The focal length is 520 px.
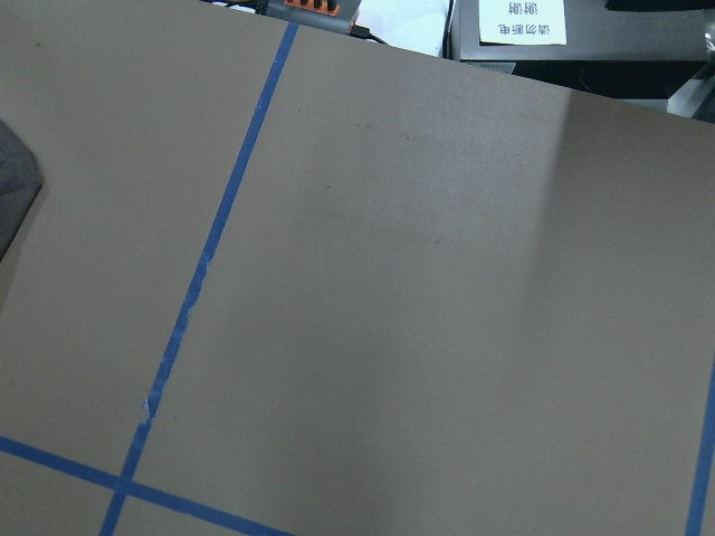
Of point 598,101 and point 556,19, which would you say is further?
point 556,19

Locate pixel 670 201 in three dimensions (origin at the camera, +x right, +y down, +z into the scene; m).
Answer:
(0.250, -0.052, 0.413)

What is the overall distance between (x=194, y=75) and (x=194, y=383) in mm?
262

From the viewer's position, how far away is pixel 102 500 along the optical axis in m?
0.380

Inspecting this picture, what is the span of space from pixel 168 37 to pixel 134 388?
303 mm

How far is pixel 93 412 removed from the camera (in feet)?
1.290

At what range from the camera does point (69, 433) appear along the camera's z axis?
390 mm

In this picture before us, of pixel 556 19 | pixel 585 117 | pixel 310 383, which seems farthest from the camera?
pixel 556 19

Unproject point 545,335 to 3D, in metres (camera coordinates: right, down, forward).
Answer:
(0.143, 0.053, 0.395)

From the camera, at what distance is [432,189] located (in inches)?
16.60

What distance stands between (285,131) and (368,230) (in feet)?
0.367

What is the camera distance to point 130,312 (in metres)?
0.409

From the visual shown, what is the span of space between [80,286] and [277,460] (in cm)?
21.0

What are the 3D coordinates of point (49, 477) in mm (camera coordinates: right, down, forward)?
(-231, 158, 384)

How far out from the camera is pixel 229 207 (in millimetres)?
424

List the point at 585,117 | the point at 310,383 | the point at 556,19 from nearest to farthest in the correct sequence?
the point at 310,383 < the point at 585,117 < the point at 556,19

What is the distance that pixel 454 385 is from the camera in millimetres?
389

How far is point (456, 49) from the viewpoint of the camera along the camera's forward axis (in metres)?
0.505

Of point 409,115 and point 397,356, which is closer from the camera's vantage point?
point 397,356

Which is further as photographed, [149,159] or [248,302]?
[149,159]

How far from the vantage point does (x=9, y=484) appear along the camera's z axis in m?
0.384

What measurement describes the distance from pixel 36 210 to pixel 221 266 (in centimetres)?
16.6

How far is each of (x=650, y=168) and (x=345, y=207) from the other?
9.84 inches
